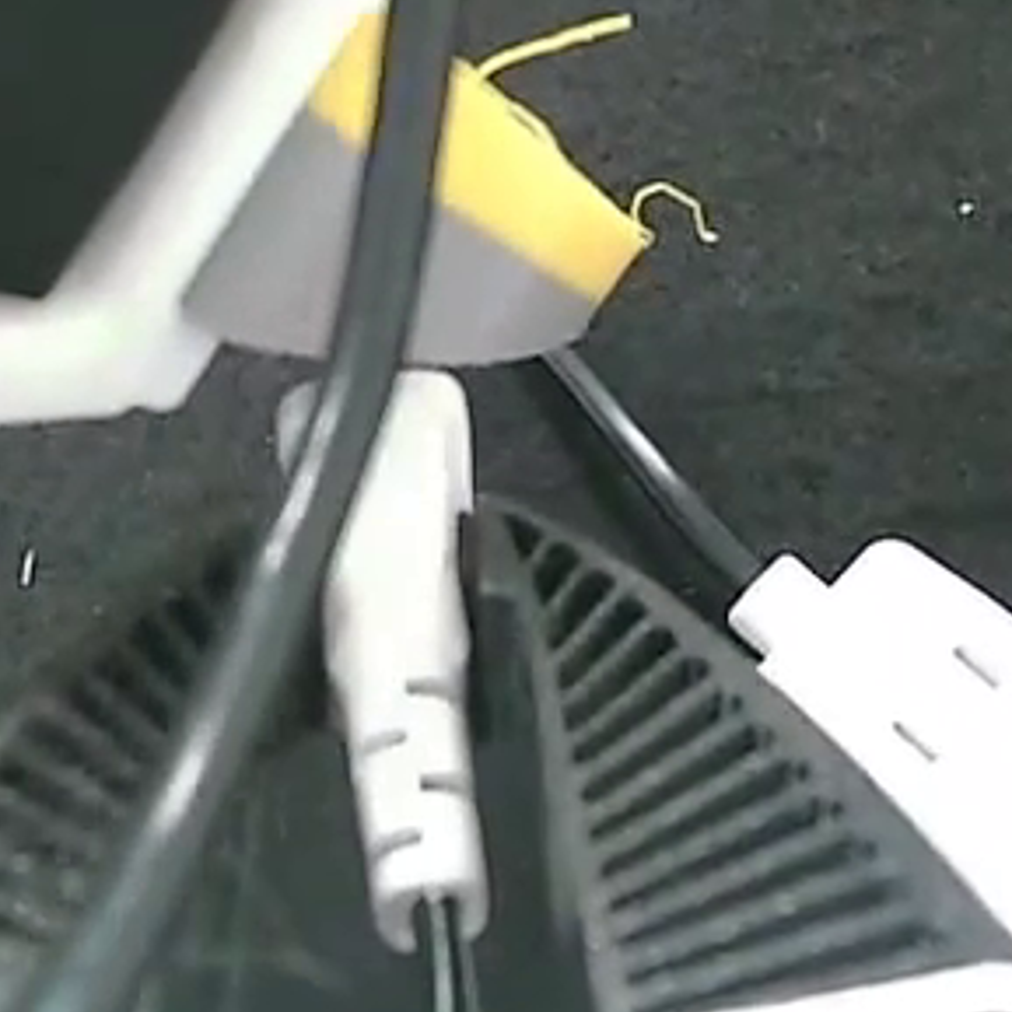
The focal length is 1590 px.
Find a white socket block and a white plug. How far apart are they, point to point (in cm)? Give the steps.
White socket block: pixel (992, 754), depth: about 17.5 cm
White plug: pixel (404, 719), depth: about 11.5 cm
Difference in the image plane: about 6.3 cm
Depth difference = 17.5 - 11.5 = 6.0 cm
Distance = sqrt(difference in the image plane^2 + depth difference^2) = sqrt(6.3^2 + 6.0^2) = 8.7 cm
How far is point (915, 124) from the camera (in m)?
0.25
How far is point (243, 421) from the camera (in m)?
0.22
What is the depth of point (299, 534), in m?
0.10
